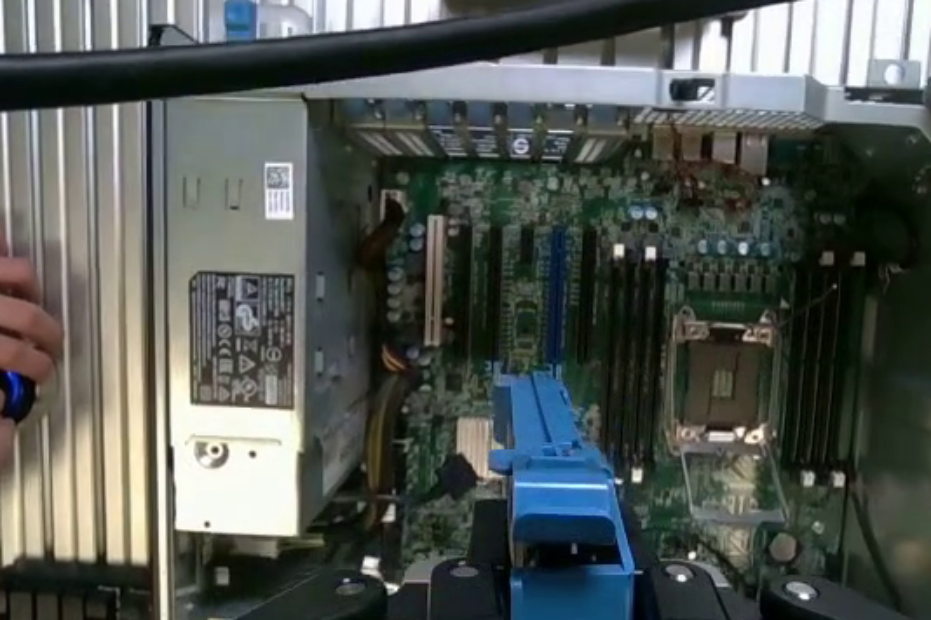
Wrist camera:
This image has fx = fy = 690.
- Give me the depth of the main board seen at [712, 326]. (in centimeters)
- Somewhere near 46.3 cm.
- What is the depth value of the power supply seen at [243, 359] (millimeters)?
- 325 mm or so.
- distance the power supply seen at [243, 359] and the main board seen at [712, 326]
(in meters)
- About 0.299 m, straight-line.
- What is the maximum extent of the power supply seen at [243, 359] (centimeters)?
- It measures roughly 20.7 cm.
